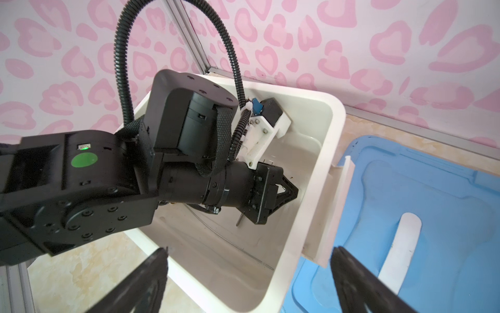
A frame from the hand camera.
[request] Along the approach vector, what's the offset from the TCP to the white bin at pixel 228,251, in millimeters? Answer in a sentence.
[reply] Ignoring sideways offset, the white bin is ahead of the fingertips along the approach axis by 152 millimetres.
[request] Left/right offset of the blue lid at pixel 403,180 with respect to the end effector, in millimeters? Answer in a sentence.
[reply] Lining my fingers up with the blue lid at pixel 403,180 takes a sideways move of 256 millimetres right.
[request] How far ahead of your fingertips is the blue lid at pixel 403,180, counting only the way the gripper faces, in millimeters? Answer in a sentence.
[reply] Ignoring sideways offset, the blue lid at pixel 403,180 is ahead of the fingertips along the approach axis by 175 millimetres.
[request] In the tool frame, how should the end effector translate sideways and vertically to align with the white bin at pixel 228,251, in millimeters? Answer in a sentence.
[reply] The sideways and vertical offset from the gripper's axis to the white bin at pixel 228,251 is 35 millimetres left and 201 millimetres down.
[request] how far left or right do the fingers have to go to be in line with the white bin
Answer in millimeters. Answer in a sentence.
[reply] Measured sideways from the fingers, the position of the white bin is 35 millimetres left.
